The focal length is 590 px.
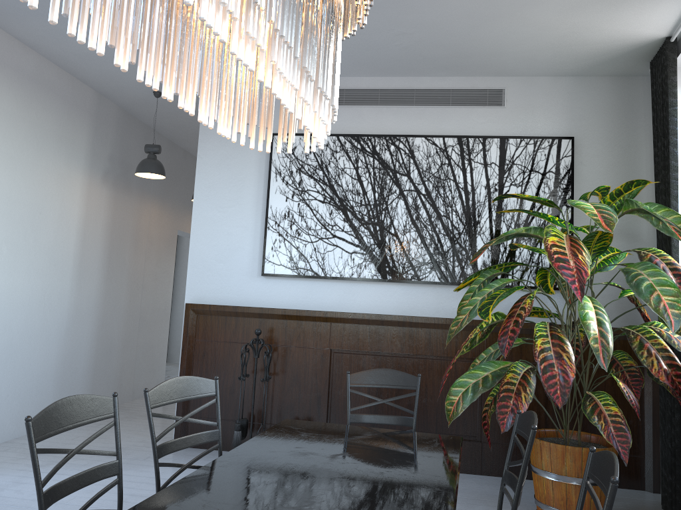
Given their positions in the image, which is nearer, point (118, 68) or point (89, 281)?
point (118, 68)

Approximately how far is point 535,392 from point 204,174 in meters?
3.38

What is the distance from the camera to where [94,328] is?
242 inches

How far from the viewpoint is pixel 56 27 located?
459 cm

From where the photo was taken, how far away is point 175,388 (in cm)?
245

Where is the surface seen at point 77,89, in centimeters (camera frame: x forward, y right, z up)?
(571, -255, 137)

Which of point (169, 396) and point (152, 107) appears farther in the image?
point (152, 107)

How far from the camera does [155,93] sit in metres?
5.92

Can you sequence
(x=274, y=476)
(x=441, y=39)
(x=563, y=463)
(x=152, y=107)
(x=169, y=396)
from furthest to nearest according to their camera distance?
(x=152, y=107) > (x=441, y=39) > (x=563, y=463) > (x=169, y=396) > (x=274, y=476)

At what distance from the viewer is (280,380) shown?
16.3 feet

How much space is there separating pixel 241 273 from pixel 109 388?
99.7 inches

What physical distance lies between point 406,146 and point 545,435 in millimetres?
2524

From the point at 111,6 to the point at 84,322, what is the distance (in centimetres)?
555

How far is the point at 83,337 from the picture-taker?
19.6ft

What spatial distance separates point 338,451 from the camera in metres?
2.40

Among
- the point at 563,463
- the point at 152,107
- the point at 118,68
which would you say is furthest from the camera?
the point at 152,107

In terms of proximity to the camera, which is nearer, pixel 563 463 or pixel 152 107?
pixel 563 463

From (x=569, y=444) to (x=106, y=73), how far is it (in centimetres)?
495

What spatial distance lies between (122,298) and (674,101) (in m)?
5.72

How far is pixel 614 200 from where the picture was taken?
3.67 m

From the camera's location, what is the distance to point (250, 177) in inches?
208

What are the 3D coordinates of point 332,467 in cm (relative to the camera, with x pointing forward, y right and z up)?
(217, -3, -87)

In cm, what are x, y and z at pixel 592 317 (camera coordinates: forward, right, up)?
(323, 138, -47)
